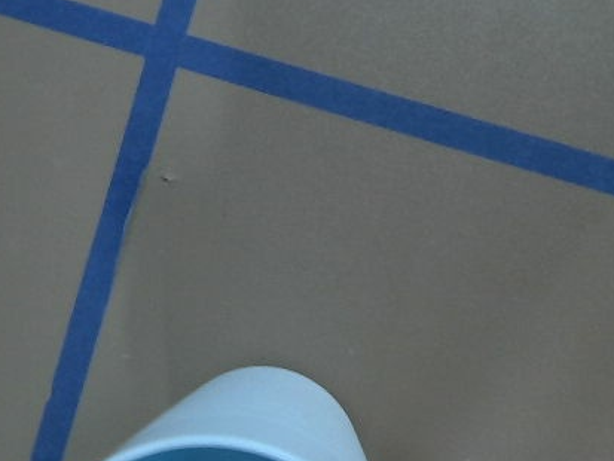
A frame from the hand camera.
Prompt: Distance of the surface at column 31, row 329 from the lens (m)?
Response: 0.21 m

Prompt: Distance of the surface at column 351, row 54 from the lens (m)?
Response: 0.20 m

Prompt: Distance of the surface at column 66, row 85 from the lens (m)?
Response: 0.20 m

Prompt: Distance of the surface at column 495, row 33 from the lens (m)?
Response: 0.20 m

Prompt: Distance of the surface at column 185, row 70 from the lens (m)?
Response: 0.20 m

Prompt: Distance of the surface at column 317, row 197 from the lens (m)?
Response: 0.20 m

